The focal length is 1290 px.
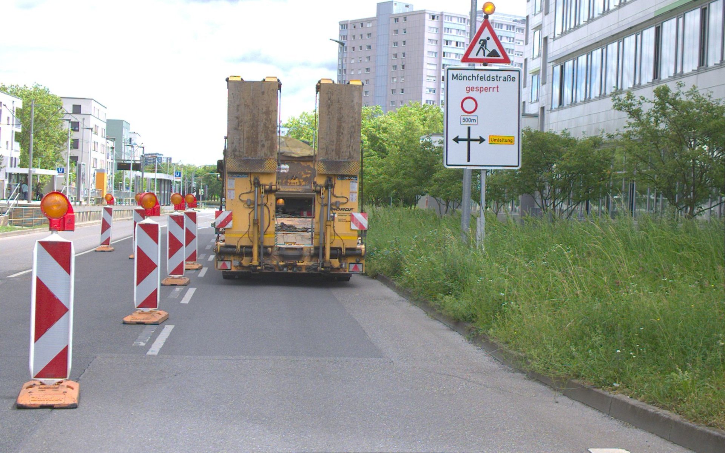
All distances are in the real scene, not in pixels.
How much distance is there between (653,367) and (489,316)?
16.0 feet

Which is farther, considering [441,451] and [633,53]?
[633,53]

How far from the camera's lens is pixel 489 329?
13.7 m

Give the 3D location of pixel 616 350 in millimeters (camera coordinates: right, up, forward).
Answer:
(2013, -1005, 10167)

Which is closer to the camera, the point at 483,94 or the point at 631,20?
the point at 483,94

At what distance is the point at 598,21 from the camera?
53364 mm

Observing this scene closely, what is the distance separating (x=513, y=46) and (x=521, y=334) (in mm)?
9001

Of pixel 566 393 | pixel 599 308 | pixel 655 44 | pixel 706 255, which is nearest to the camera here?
pixel 566 393

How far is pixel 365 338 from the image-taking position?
46.9 ft

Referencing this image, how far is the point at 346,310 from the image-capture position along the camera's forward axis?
1773 cm

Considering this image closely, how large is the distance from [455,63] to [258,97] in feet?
10.6

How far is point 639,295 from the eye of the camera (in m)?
11.8

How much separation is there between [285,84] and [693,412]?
44.2 feet

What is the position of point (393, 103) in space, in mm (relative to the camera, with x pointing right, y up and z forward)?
(527, 1876, 20651)

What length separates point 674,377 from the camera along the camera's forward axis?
31.1 ft

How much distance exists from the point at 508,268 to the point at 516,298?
6.15 ft

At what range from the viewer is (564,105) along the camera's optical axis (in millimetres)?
59407

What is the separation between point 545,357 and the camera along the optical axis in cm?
1090

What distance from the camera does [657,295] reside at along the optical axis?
37.1ft

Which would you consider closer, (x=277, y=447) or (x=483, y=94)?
(x=277, y=447)

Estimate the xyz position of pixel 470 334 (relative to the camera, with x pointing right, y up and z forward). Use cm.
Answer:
(125, -127, 1467)

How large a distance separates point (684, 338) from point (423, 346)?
13.7 ft

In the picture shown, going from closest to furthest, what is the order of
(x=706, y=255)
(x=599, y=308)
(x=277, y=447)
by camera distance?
(x=277, y=447) → (x=599, y=308) → (x=706, y=255)
